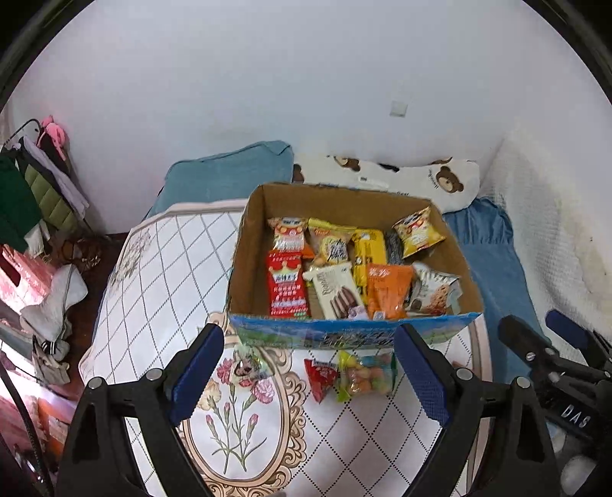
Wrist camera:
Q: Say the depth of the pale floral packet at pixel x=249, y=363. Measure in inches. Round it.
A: 12 in
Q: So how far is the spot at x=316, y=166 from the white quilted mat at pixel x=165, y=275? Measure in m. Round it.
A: 0.90 m
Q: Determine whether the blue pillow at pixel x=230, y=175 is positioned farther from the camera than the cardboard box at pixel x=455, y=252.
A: yes
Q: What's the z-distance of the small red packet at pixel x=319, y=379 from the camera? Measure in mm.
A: 291 mm
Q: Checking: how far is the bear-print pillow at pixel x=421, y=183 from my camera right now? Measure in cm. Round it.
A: 101 cm
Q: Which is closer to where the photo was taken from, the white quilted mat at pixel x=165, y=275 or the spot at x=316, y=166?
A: the white quilted mat at pixel x=165, y=275
